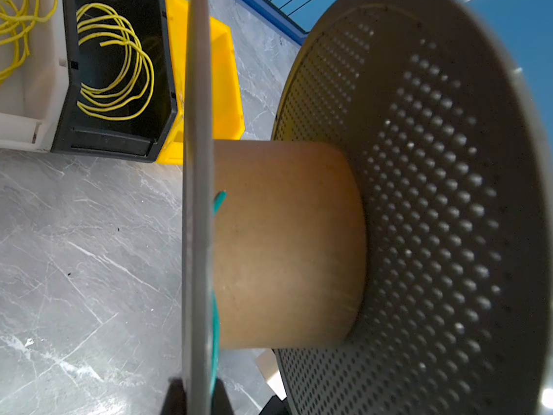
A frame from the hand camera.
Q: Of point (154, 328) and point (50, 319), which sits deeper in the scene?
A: Point (154, 328).
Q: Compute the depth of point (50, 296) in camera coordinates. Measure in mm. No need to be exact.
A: 269 millimeters.
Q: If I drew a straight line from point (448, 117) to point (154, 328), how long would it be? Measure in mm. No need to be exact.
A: 362 millimeters.
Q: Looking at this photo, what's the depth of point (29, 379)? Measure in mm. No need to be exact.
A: 245 millimeters.
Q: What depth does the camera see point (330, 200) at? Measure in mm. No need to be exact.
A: 117 millimeters.
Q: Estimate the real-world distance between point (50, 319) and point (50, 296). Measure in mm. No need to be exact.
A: 20 millimeters.
